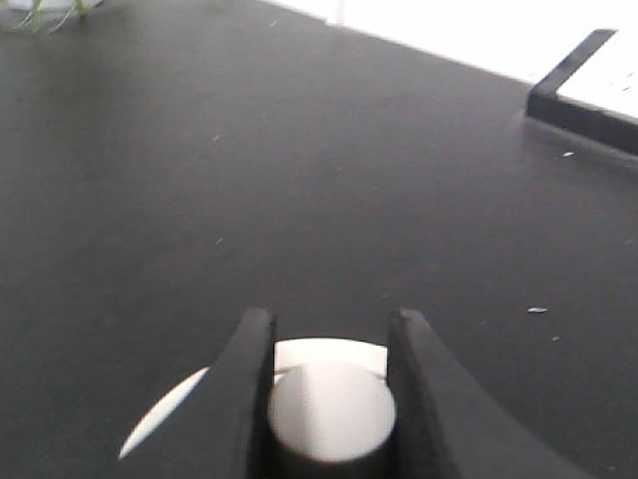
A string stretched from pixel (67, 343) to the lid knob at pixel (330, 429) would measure 214 mm.
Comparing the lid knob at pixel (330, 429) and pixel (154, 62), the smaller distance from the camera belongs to the lid knob at pixel (330, 429).
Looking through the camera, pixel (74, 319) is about 304 mm away.
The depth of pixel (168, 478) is 71 mm.
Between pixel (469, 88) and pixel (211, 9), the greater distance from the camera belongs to pixel (211, 9).
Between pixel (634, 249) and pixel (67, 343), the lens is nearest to pixel (67, 343).
